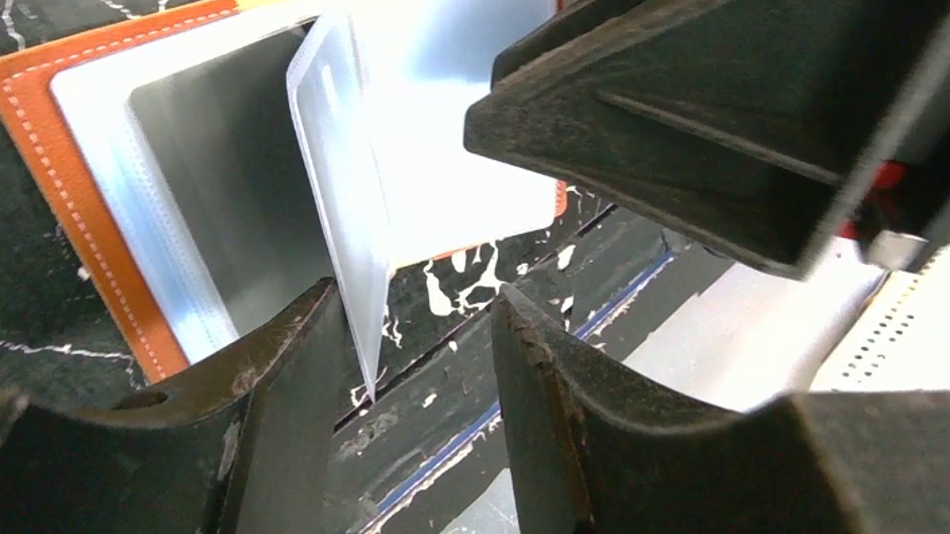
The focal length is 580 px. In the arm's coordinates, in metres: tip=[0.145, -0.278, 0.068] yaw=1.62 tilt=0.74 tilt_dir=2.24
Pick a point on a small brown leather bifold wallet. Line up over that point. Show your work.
Small brown leather bifold wallet: at (234, 127)
Where the gripper would land: (363, 246)
Gap right in the picture ≈ -0.026 m
Gap up in the picture ≈ 0.036 m
Picture right, in the arm's axes = (cos(yaw), sin(yaw)) = (cos(1.62), sin(1.62)) = (-0.049, 0.999)
Picture up, in the arm's axes = (-sin(yaw), cos(yaw)) = (-0.999, -0.049)
Move = gap right · picture right + gap up · picture up = -0.026 · (-0.049, 0.999) + 0.036 · (-0.999, -0.049) = (-0.035, -0.028) m
Goal = tip + move = (0.145, -0.278) + (-0.035, -0.028) = (0.110, -0.306) m
Length of the move = √((-0.035)² + (-0.028)²) = 0.045 m
Lined up to begin with (within 0.02 m)? 0.045 ≥ 0.02, so no
